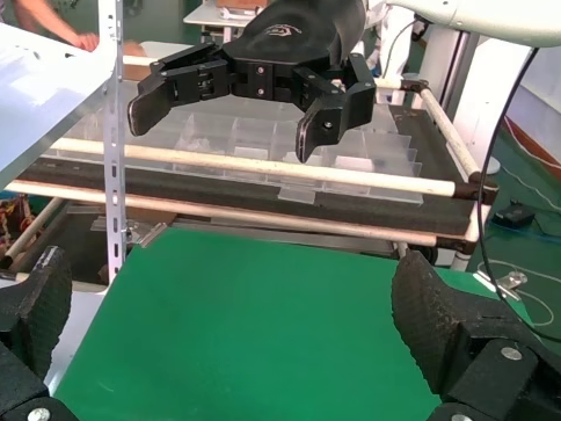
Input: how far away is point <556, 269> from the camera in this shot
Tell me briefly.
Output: In camera coordinates, point <556, 269> has a depth of 249.5 centimeters.
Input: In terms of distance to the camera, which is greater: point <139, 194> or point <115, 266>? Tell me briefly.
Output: When point <139, 194> and point <115, 266> are compared by camera distance, the farther is point <139, 194>.
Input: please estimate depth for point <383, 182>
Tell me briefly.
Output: Point <383, 182> appears at a camera distance of 97.8 centimeters.
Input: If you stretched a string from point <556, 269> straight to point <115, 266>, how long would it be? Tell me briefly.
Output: The straight-line distance between point <556, 269> and point <115, 266> is 231.1 centimeters.
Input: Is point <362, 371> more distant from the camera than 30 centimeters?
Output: yes
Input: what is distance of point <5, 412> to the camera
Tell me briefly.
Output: Point <5, 412> lies at roughly 8.1 centimeters from the camera.
